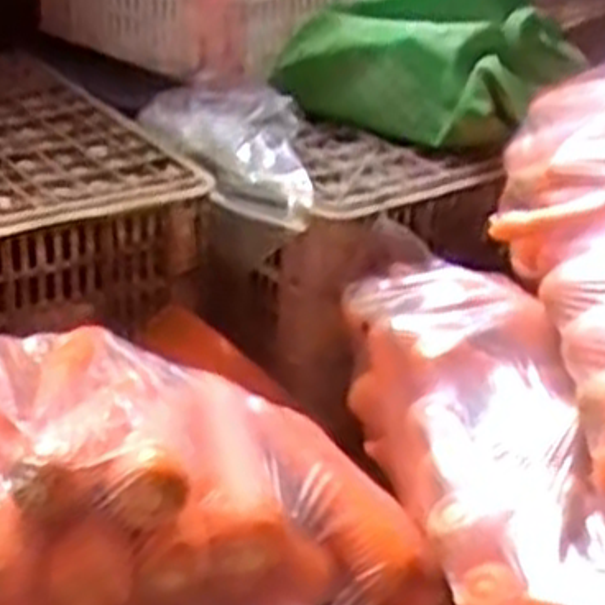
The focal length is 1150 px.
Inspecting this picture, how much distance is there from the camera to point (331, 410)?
42.47 inches

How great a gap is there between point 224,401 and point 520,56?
465 millimetres

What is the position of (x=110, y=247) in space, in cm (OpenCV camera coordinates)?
(-16.6, -4.8, 99.8)

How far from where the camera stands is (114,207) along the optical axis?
98.5 centimetres

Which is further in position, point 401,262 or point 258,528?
point 401,262

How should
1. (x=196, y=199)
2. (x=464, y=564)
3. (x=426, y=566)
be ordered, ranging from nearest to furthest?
(x=464, y=564)
(x=426, y=566)
(x=196, y=199)

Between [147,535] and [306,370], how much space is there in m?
0.332

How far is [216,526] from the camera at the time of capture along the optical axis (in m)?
0.808

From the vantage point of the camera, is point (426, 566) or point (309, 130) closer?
point (426, 566)

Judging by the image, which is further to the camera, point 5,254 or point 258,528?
point 5,254

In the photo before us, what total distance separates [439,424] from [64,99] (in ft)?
1.634

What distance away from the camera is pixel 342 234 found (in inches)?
40.09

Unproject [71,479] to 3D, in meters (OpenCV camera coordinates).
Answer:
(-0.152, 0.117, 0.752)

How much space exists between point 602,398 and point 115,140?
0.499m

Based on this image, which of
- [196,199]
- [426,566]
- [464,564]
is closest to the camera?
[464,564]

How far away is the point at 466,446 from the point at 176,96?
46.1 cm

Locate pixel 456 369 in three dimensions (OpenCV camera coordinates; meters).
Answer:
(0.124, 0.054, 0.936)

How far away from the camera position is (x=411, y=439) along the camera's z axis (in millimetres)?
941

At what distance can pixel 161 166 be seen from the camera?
3.429 ft

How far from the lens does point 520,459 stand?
865mm

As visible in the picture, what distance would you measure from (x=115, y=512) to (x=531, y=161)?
495mm

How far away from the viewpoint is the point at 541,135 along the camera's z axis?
3.450 ft

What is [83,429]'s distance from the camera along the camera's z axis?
2.595ft
